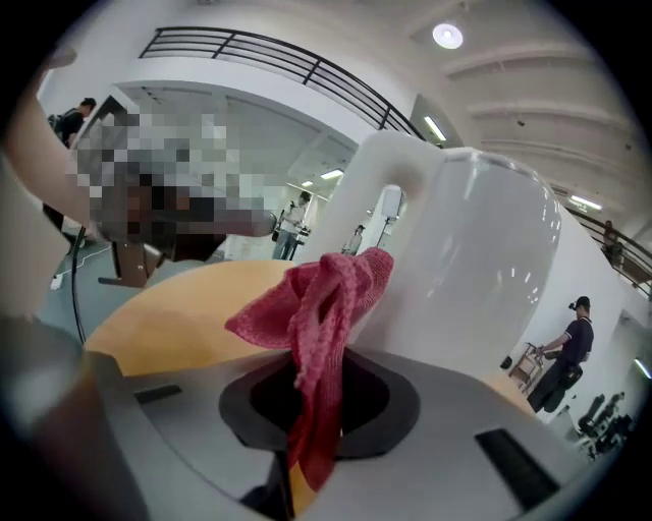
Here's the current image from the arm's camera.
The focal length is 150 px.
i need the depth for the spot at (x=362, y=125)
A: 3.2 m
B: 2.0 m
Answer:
B: 2.0 m
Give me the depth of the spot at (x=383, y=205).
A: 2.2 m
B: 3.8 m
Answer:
A: 2.2 m
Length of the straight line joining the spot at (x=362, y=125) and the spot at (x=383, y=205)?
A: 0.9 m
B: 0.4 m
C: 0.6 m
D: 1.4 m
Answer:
D: 1.4 m
